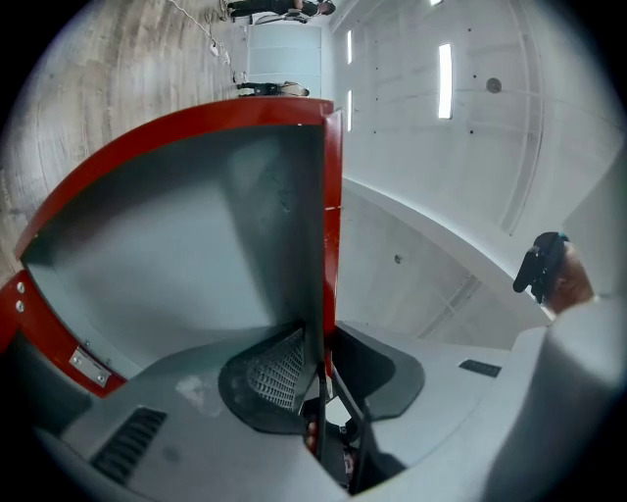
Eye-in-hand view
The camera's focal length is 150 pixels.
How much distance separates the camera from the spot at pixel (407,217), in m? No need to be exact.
1.61 meters
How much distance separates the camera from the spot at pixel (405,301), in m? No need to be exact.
3.27 meters
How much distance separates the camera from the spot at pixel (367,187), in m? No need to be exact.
2.33 meters
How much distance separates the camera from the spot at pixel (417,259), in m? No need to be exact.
2.81 meters
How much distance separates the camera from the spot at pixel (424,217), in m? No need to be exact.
1.36 meters
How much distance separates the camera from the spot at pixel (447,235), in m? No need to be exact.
1.13 meters
